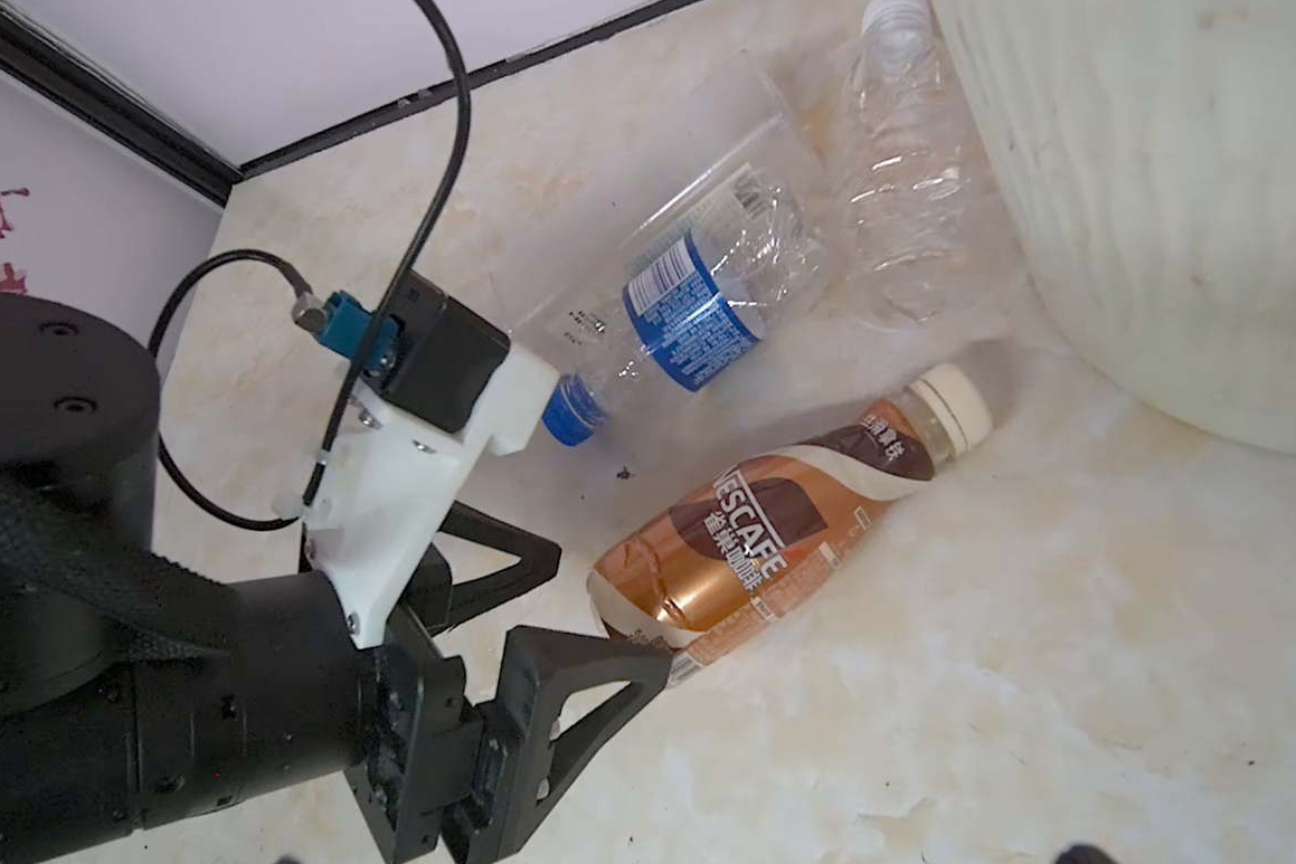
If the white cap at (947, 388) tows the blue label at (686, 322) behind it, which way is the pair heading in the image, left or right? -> right
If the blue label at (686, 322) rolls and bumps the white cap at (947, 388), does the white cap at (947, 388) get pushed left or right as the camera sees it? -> right
